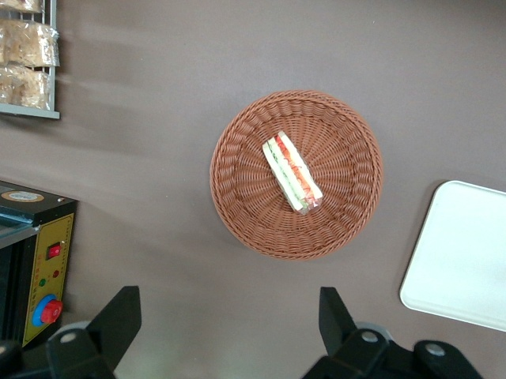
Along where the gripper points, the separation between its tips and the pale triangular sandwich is 329mm.
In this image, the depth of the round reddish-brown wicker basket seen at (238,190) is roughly 572mm.
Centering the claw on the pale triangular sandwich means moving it 72mm right and 32mm up.
